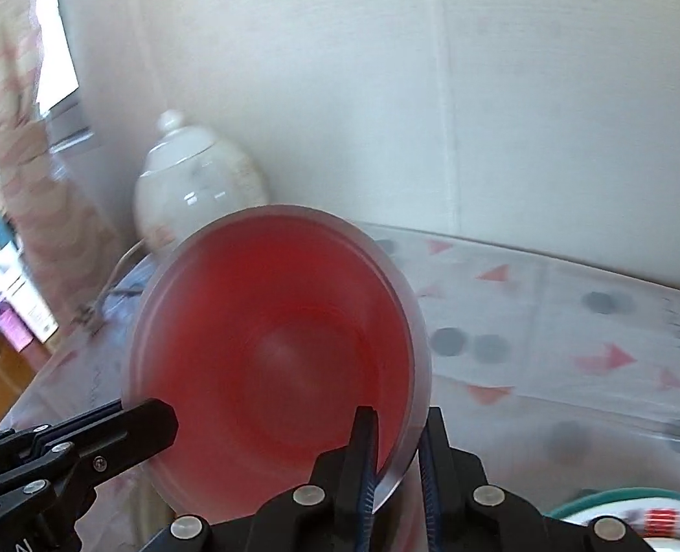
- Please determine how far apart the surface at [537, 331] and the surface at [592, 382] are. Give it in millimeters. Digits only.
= 64
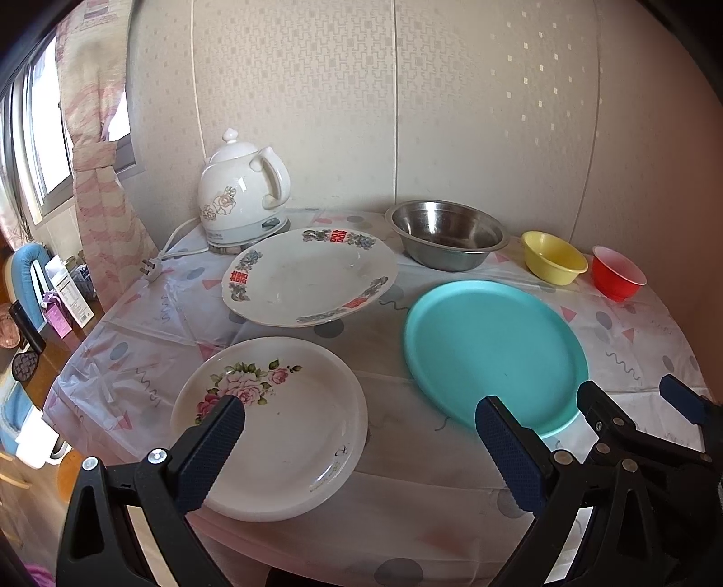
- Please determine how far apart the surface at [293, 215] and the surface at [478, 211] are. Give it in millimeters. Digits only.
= 332
